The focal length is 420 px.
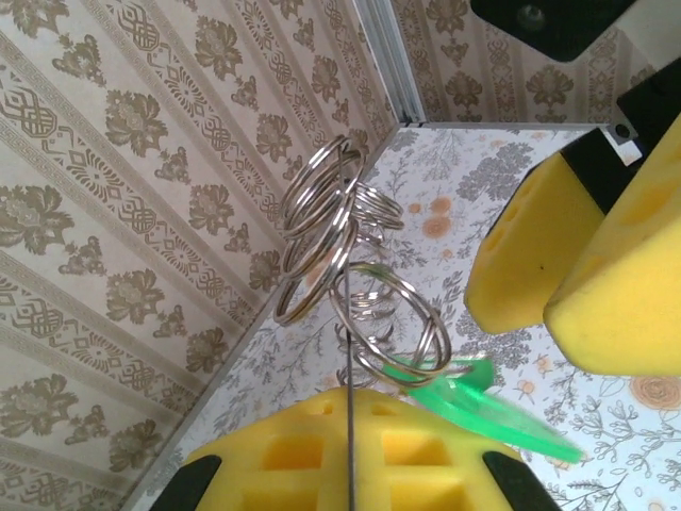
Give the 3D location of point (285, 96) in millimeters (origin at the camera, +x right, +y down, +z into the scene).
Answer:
(-84, -229, 593)

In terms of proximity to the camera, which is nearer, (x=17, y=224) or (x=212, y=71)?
(x=17, y=224)

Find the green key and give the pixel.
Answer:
[479,398]

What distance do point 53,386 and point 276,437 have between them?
1.571 feet

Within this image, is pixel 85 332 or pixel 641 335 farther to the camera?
pixel 85 332

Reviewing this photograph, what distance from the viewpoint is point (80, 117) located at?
15.96 inches

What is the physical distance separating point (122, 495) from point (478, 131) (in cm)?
72.3

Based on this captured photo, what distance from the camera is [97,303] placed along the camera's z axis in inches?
17.75

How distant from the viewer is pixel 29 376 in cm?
41.4

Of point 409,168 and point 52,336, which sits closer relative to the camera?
point 52,336

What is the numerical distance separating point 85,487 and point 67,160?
373 millimetres

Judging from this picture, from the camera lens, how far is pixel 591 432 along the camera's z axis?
35.7 centimetres

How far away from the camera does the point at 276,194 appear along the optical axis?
61.6cm

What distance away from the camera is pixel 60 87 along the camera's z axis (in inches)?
15.26

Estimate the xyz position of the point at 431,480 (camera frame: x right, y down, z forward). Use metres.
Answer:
(0.012, 0.032, 0.059)

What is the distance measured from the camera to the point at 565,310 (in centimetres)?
7.5

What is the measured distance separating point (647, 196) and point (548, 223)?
0.208ft

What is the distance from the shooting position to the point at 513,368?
41.6cm
